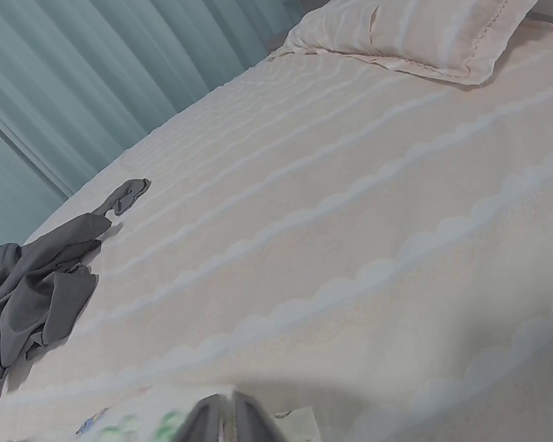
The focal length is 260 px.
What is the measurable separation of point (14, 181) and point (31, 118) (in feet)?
1.473

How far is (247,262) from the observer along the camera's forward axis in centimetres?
20.0

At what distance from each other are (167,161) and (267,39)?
44.03 inches

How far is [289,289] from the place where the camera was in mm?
168

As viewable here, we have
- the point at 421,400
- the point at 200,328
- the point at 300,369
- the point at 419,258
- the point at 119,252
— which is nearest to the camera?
the point at 421,400

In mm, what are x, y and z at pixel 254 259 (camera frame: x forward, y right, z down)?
(200, -16, 29)

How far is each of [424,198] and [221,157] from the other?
0.288 m

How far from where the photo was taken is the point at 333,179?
0.757 ft

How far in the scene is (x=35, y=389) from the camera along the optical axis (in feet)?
0.591

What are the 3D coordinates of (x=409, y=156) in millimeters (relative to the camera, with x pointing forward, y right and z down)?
(213, 112, -56)

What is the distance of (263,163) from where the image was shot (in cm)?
30.6

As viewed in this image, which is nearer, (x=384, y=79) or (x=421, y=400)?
(x=421, y=400)

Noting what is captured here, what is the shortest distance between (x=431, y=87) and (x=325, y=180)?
19.6 cm

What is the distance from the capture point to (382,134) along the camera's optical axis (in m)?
0.251

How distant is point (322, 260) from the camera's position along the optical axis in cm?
17.4

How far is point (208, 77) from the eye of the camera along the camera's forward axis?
1.224m

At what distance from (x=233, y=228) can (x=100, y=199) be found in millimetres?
554

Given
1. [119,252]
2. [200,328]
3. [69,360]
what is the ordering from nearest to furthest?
[200,328]
[69,360]
[119,252]

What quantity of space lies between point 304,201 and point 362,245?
0.073 metres

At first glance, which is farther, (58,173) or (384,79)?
(58,173)

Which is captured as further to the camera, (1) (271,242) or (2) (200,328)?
(1) (271,242)

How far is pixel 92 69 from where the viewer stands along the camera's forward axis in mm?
1000

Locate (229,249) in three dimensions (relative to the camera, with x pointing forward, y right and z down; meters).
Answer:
(0.221, -0.040, 0.025)
